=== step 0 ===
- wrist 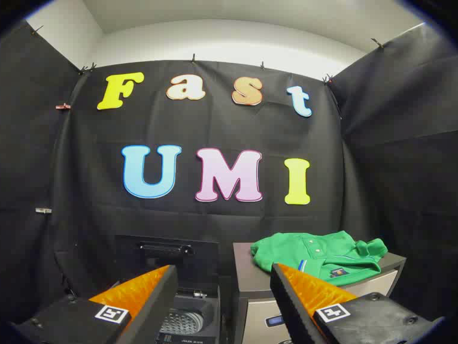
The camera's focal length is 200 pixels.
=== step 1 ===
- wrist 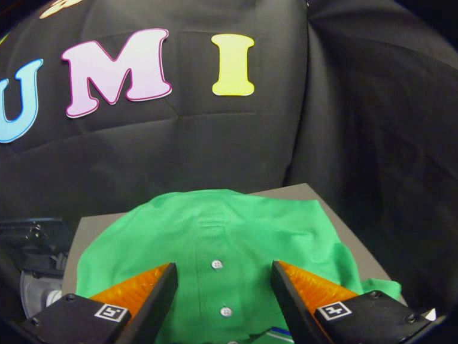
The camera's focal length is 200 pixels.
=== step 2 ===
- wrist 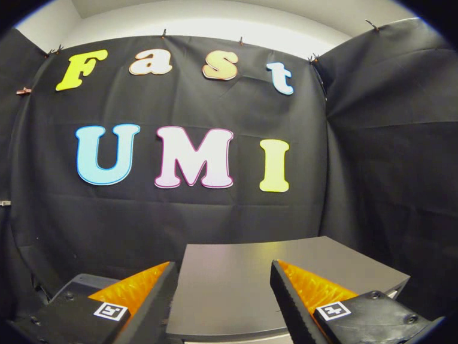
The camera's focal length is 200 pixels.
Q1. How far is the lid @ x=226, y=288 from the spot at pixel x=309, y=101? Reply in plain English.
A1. Around 1.183 m.

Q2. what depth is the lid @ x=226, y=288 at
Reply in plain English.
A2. Its depth is about 0.244 m.

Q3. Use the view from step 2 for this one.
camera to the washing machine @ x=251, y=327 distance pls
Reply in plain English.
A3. Roughly 0.152 m.

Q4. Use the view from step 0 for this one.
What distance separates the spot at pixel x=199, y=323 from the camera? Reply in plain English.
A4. About 0.292 m from the camera.

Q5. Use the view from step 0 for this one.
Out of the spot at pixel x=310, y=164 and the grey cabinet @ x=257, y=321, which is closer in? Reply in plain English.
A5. The grey cabinet @ x=257, y=321, by the look of it.

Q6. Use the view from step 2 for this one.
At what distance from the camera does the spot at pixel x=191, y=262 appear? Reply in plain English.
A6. The depth is 0.331 m.

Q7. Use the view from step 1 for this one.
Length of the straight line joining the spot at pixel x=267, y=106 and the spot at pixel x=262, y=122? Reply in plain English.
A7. Straight line: 0.081 m.

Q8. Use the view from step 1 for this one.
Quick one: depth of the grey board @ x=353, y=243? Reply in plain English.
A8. The grey board @ x=353, y=243 sits about 0.204 m away.

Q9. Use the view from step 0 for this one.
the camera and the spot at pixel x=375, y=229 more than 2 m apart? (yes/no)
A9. No.

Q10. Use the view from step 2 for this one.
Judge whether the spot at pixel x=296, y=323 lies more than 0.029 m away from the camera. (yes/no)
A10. Yes.

